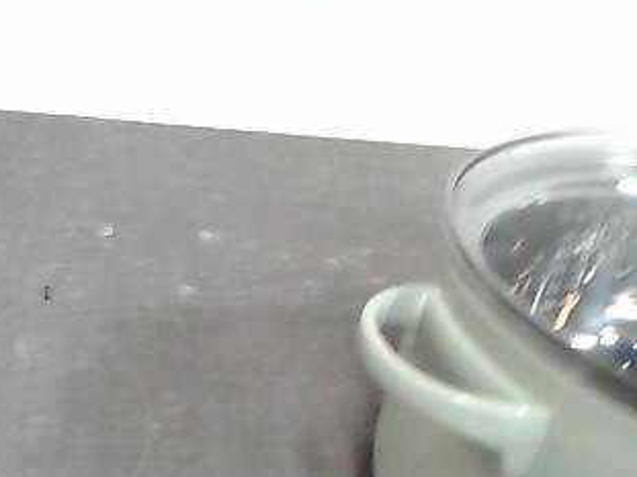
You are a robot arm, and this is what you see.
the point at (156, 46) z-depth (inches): 29
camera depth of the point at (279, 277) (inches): 22
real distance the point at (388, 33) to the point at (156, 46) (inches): 7
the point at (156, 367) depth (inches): 18
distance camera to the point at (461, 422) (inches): 10
